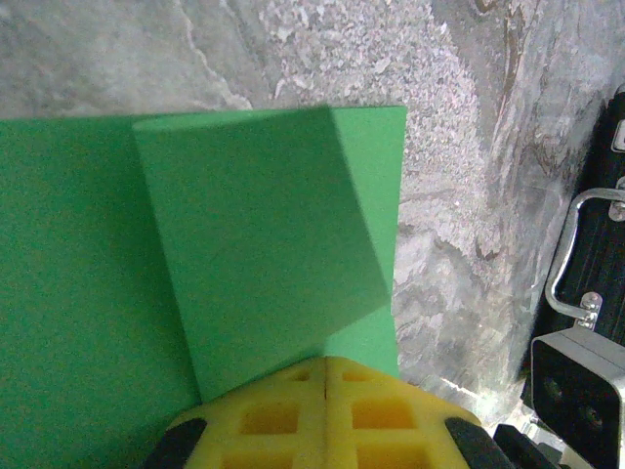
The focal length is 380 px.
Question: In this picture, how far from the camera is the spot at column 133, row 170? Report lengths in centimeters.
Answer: 4.9

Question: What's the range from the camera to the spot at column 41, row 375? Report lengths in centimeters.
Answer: 4.7

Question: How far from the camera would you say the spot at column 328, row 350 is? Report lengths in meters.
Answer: 0.090

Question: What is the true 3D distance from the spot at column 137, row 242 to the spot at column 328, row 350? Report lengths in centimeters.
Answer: 5.4

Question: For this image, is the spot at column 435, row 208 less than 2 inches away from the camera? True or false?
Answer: false

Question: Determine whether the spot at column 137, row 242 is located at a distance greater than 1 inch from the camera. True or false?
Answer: true

